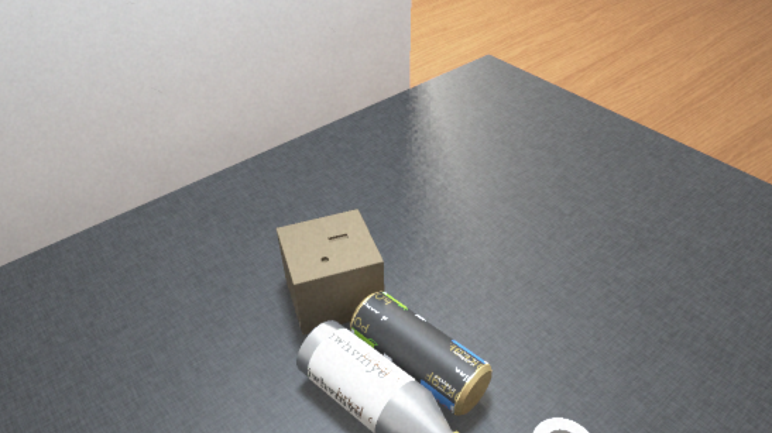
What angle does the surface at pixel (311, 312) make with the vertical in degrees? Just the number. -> 0
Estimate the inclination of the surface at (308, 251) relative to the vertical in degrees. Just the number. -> 90
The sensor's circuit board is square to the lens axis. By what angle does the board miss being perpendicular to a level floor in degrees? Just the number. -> 41
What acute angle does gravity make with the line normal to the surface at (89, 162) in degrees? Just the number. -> 90
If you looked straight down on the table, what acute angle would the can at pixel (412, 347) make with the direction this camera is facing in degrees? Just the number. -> 47
